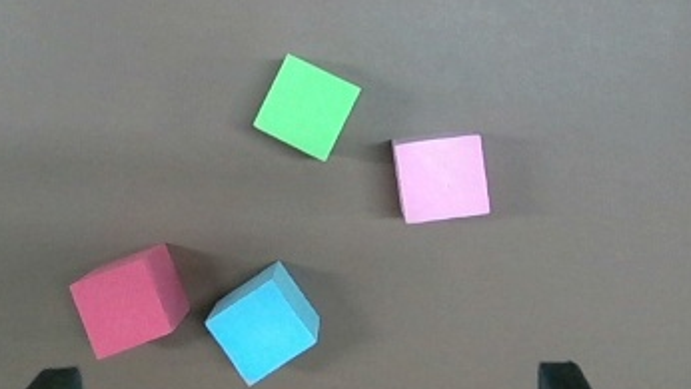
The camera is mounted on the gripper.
Suppose you tipped the photo onto its side so its top edge faced right. Which of the green block at (308, 102) or the blue block at (264, 322) would sit nearer the left edge?
Options: the blue block | the green block
the blue block
If a visual-servo error is the pink block at (130, 300)'s pixel position minus the green block at (308, 102)'s, does the x part of that error point left or right?
Options: left | right
left
If tape were laid horizontally from the left edge of the picture, which would it reach using less tape, the pink block at (130, 300) or the blue block at (264, 322)?
Options: the blue block | the pink block
the pink block
With y growing downward, would a filter keeping objects whose y is smaller than the y of the green block at (308, 102) keep the pink block at (130, 300)?
Options: yes | no
no
